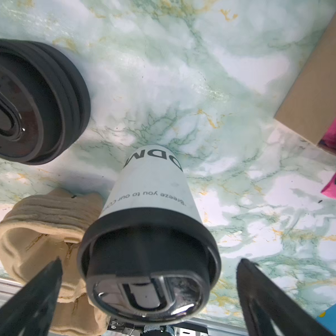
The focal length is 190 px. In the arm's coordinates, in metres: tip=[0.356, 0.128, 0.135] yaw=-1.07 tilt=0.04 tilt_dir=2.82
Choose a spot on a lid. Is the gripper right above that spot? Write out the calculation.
Lid: pixel (150, 268)
Going straight down, the gripper lands at: (145, 269)
Error right in the image ≈ 0.002 m
Error up in the image ≈ 0.012 m
Image right, in the arm's axes = (cos(yaw), sin(yaw)) = (cos(-1.07), sin(-1.07)) = (0.480, -0.877)
Image up, in the arm's axes = (-sin(yaw), cos(yaw)) = (0.877, 0.480)
Move = error right * image right + error up * image up = 0.002 * (0.480, -0.877) + 0.012 * (0.877, 0.480) = (0.011, 0.004) m
Goal = tip + move = (0.356, 0.128) + (0.011, 0.004) = (0.367, 0.132) m
Length of the move = sqrt(0.011^2 + 0.004^2) = 0.012 m
Lined up (within 0.02 m)? 0.012 < 0.02, so yes
